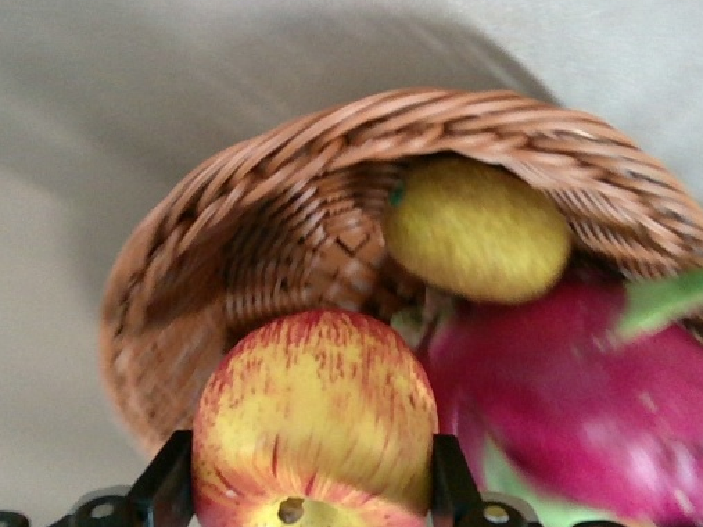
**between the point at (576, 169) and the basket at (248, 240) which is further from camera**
The basket at (248, 240) is deeper.

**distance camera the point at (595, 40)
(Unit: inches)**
Close to 8.1 in.

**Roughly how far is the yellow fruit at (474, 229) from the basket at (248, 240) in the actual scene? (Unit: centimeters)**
10.0 cm

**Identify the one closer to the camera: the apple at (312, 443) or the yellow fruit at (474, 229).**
The apple is closer to the camera.

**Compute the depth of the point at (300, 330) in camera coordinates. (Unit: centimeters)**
14.4 cm from the camera.

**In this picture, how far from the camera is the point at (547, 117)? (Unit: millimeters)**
Somewhere near 153 mm.

